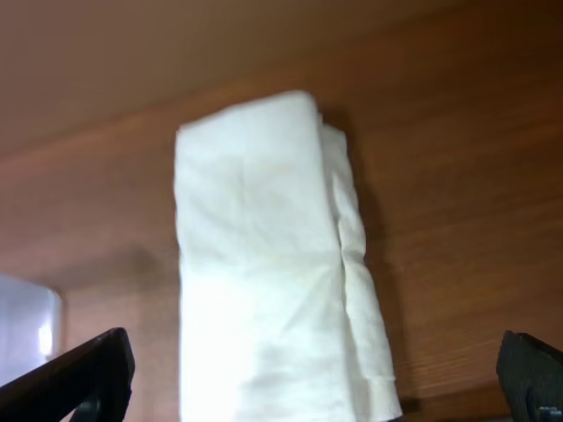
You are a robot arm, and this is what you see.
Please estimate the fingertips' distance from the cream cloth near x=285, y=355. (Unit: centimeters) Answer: 22.2 cm
